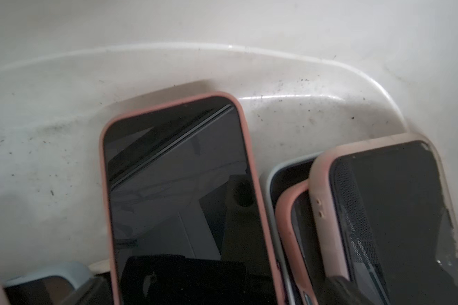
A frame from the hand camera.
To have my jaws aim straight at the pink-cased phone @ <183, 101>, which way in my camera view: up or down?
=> up
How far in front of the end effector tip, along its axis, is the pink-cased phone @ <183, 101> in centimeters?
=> 4.8
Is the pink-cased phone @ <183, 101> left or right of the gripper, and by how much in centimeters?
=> left: 1.5
